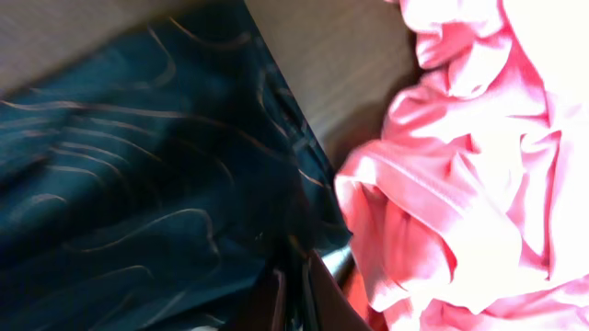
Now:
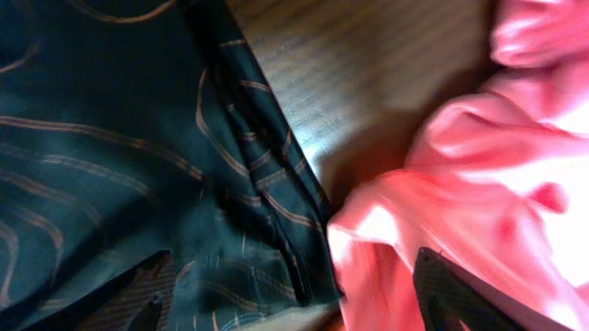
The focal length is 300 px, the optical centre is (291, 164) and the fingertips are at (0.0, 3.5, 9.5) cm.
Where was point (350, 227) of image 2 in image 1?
[350, 174]
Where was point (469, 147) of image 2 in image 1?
[413, 117]
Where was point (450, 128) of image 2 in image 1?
[401, 108]
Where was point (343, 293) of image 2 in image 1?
[351, 229]
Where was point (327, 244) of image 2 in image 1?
[334, 195]
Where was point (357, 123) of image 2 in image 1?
[346, 112]
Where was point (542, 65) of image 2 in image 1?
[441, 64]
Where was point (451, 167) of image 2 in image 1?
[405, 131]
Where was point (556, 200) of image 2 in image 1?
[473, 145]
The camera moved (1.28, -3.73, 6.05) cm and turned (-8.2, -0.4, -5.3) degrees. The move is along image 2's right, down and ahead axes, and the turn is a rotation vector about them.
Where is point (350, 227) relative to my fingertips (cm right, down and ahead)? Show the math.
Same point in image 1: (350, 174)
Lens distortion: small
Without the rotation = (350, 174) rotated by (8.2, 0.4, 5.3) degrees = (353, 137)
Parallax in y = 137 - 227 = -90 px
Pixels from centre = 137 - 164 = -27 px
Depth = (focal length * move down - pixels from centre * move ahead) / parallax = (300 * (-3.73) - (-27) * 6.05) / (-90) = (-1119 - (-163.35)) / (-90) = -955.65 / (-90) = 10.6 cm
Right of the camera = (x - centre x) * depth / focal length = (350 - 291) * 10.6 / 300 = 2.1 cm
Down from the camera = (y - centre y) * depth / focal length = (227 - 164) * 10.6 / 300 = 2.2 cm
Offset = (right, down, depth) - fingertips = (2.1, 2.2, 10.6) - (0.0, 3.5, 9.5) = (2.1, -1.3, 1.1) cm
Would closing now pinch that exact spot? no
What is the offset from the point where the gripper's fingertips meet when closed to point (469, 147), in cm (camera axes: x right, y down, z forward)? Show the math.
Same point in image 1: (413, 117)
Lens distortion: small
Without the rotation = (413, 117) rotated by (8.2, 0.4, 5.3) degrees = (425, 84)
Parallax in y = 84 - 147 = -63 px
Pixels from centre = 84 - 164 = -80 px
Depth = (focal length * move down - pixels from centre * move ahead) / parallax = (300 * (-3.73) - (-80) * 6.05) / (-63) = (-1119 - (-484)) / (-63) = -635 / (-63) = 10.1 cm
Right of the camera = (x - centre x) * depth / focal length = (469 - 291) * 10.1 / 300 = 6.0 cm
Down from the camera = (y - centre y) * depth / focal length = (147 - 164) * 10.1 / 300 = -0.6 cm
Offset = (right, down, depth) - fingertips = (6.0, -0.6, 10.1) - (0.0, 3.5, 9.5) = (6.0, -4.1, 0.6) cm
Would closing now pinch that exact spot? no
